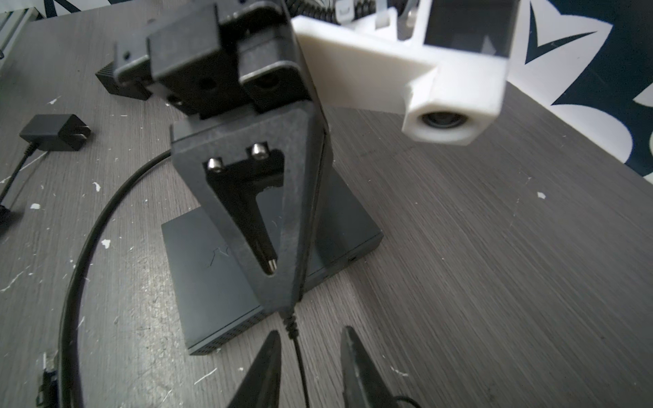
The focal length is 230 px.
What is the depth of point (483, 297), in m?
0.182
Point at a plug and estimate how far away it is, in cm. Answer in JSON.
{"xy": [60, 132], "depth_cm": 26.5}
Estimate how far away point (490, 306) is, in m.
0.179
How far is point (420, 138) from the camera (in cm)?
11.2
